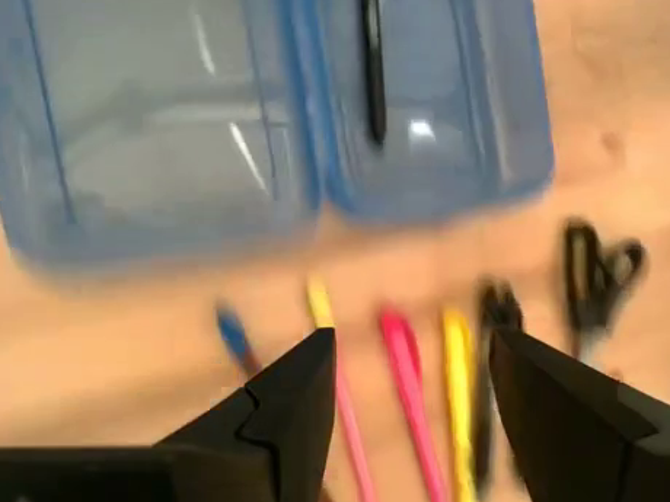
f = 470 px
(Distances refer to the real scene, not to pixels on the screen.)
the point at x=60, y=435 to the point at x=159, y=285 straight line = 3.1 inches.
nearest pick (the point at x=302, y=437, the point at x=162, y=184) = The point at x=302, y=437.
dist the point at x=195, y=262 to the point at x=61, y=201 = 2.5 inches.
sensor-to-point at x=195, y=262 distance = 9.1 inches.
